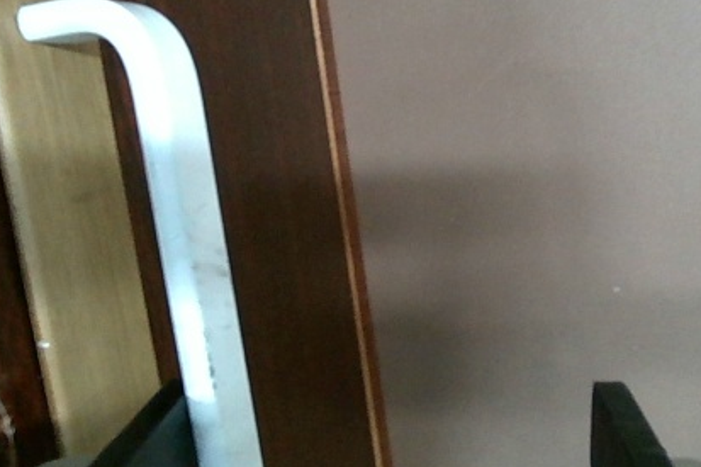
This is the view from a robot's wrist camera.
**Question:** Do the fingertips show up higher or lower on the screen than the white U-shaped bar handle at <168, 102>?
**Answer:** In the picture, the fingertips appear lower than the white U-shaped bar handle at <168, 102>.

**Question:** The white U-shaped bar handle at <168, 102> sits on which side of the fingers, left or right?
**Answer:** Looks like left.

